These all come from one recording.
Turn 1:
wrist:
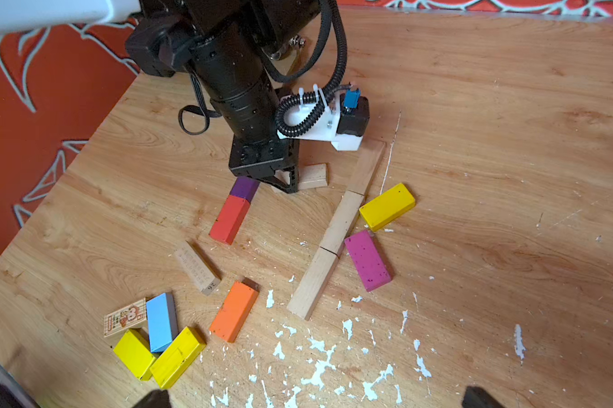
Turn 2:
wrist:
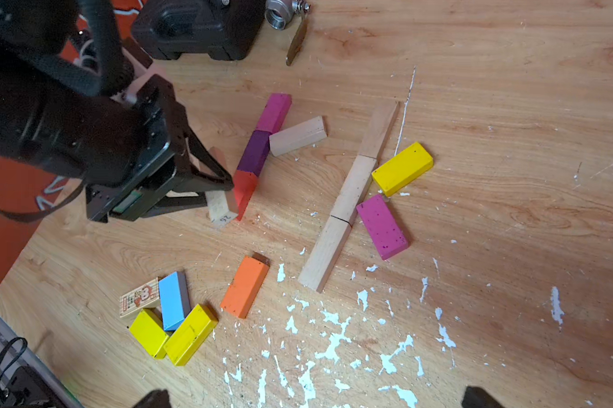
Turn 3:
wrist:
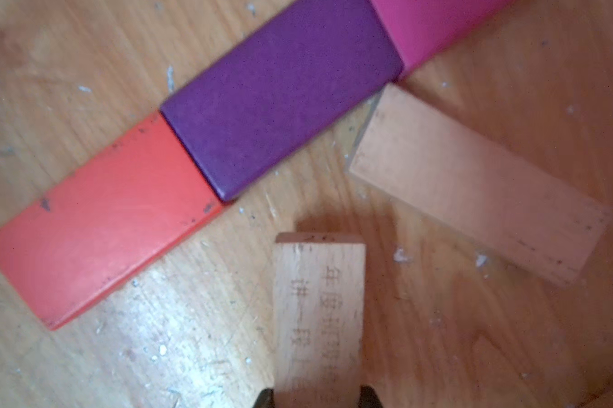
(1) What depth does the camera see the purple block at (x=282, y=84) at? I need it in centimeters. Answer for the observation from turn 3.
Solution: 8.0 cm.
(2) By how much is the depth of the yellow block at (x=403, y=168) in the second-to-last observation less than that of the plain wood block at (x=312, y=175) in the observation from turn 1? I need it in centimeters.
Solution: 8.1 cm.
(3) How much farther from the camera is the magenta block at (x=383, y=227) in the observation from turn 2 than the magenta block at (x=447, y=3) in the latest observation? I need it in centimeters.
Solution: 23.0 cm.
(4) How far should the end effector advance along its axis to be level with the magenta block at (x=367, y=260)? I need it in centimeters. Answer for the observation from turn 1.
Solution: 22.5 cm.
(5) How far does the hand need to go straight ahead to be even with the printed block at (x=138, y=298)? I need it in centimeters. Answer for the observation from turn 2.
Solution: 24.4 cm.
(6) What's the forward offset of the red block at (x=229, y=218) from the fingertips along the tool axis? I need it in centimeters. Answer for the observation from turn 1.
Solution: 30.9 cm.
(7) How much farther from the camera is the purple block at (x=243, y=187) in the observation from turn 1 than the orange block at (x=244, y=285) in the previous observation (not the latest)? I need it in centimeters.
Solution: 8.2 cm.
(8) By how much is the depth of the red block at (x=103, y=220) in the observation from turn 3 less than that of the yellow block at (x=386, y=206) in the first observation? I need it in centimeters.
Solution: 27.3 cm.
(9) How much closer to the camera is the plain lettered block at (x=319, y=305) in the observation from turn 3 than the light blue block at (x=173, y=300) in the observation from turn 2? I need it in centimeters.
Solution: 28.5 cm.
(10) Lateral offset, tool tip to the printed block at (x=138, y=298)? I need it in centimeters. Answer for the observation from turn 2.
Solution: 22.8 cm to the left.
